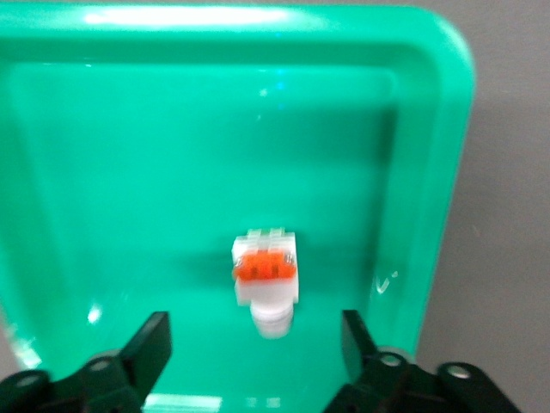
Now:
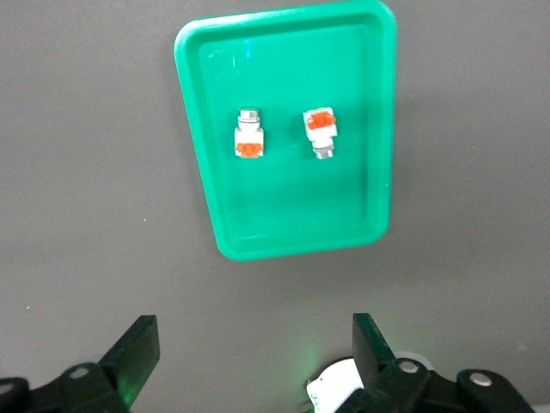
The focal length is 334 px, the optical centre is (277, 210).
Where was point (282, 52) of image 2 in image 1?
[197, 106]
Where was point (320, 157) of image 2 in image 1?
[259, 328]
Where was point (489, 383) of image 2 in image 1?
on the gripper
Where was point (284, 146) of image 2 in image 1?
[197, 285]
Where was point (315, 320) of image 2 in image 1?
out of view
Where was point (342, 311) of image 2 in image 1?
out of view
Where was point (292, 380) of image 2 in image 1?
out of view
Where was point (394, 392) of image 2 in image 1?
on the gripper
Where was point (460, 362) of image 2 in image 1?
out of view
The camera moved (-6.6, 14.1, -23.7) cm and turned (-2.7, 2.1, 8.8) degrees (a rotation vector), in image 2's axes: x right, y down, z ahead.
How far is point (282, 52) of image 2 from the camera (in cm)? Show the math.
Same point in image 1: (197, 106)
Lens distortion: small
Corrected for the turn = (197, 106) rotated by (2.7, -2.1, -8.8) degrees = (166, 102)
Parallax in x = 166 − 282 = -116 px
Pixels from centre = 166 − 277 = -111 px
Depth = (focal length × move right − pixels from centre × move ahead) / parallax = (334 × (-6.6) − (-111) × (-23.7)) / (-116) = (-2204.4 − 2630.7) / (-116) = -4835.1 / (-116) = 41.7 cm
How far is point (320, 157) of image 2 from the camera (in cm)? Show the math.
Same point in image 1: (259, 328)
Lens distortion: small
Corrected for the turn = (259, 328) rotated by (2.7, -2.1, -8.8) degrees = (264, 313)
Parallax in y = 313 − 157 = 156 px
Pixels from centre = 313 − 210 = 103 px
Depth = (focal length × move down − pixels from centre × move ahead) / parallax = (334 × 14.1 − 103 × (-23.7)) / 156 = (4709.4 − (-2441.1)) / 156 = 7150.5 / 156 = 45.8 cm
